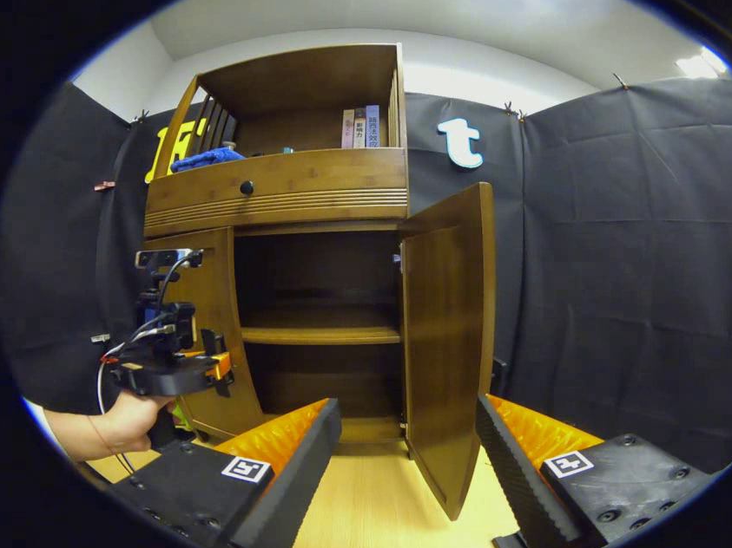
In this photo, of the spot at (233, 300) and the spot at (546, 246), the one closer to the camera is the spot at (233, 300).
In this photo, of the spot at (538, 195) and the spot at (255, 441), the one closer to the camera is the spot at (255, 441).
In this photo, of the spot at (532, 111) and the spot at (388, 127), the one closer to the camera is the spot at (388, 127).
The distance from the camera to the spot at (220, 127) is 0.715 meters.
From the spot at (388, 127) to the spot at (255, 441) it is 0.847 meters.
A string stretched from the spot at (546, 246) to the spot at (532, 111) would measure 0.895 meters.
